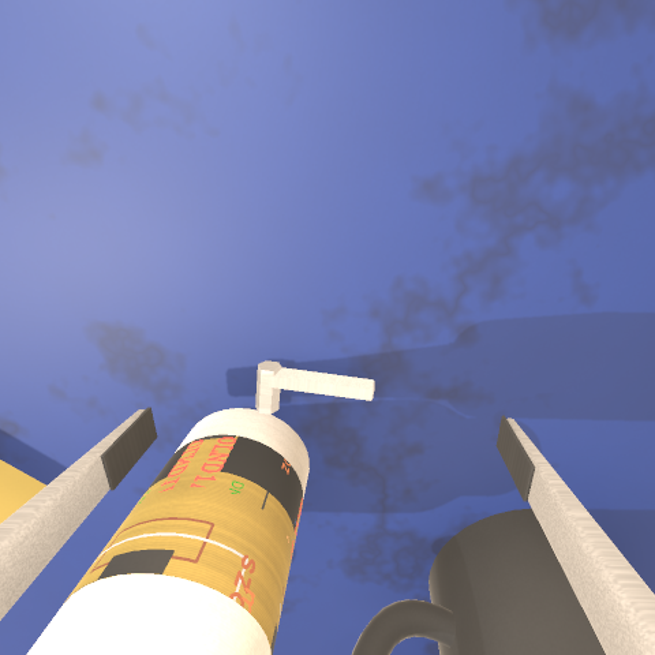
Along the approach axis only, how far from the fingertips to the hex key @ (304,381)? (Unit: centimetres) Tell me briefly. Approximately 1.4cm.
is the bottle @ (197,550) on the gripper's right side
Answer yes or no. no
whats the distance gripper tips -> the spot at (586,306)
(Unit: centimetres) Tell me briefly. Looks like 8.6cm.
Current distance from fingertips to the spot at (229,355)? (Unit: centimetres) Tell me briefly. Roughly 4.1cm.
